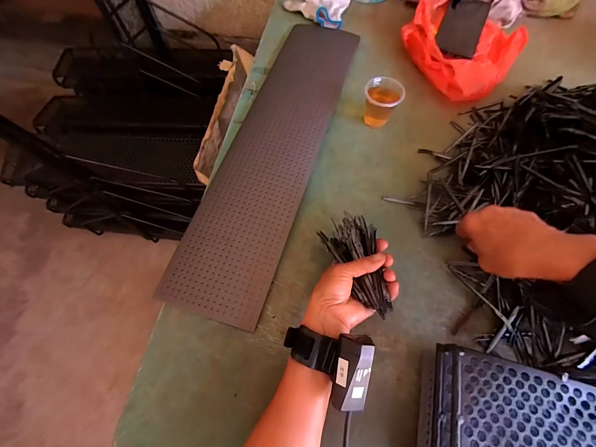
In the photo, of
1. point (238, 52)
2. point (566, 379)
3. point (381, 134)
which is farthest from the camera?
point (238, 52)

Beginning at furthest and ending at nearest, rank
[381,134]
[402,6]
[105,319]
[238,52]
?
[105,319]
[238,52]
[402,6]
[381,134]

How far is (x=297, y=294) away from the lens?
0.393 metres

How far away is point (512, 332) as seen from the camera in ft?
1.175

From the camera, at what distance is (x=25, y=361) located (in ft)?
2.772

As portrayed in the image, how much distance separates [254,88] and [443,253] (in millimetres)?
443

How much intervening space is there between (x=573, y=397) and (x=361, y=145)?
1.329ft

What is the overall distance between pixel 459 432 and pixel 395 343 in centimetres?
11.6

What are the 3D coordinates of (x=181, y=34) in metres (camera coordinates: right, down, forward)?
(-0.408, -0.664, 1.010)

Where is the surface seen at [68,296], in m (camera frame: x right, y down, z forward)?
(-0.732, 0.234, 0.918)

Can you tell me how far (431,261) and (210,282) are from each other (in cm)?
31.0

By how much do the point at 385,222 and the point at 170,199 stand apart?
72.7 centimetres

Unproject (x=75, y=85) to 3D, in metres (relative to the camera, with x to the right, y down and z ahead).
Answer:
(-0.792, -0.492, 1.024)

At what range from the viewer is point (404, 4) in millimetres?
656

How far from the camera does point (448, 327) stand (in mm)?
374

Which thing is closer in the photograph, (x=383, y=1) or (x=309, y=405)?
(x=309, y=405)

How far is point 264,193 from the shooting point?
1.439ft

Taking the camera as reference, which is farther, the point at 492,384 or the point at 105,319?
the point at 105,319

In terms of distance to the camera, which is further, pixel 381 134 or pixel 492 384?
pixel 381 134

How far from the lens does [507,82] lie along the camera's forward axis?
1.855 ft

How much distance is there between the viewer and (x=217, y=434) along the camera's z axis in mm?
323

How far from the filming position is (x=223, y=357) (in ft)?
1.169

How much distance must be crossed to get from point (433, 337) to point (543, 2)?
719 millimetres
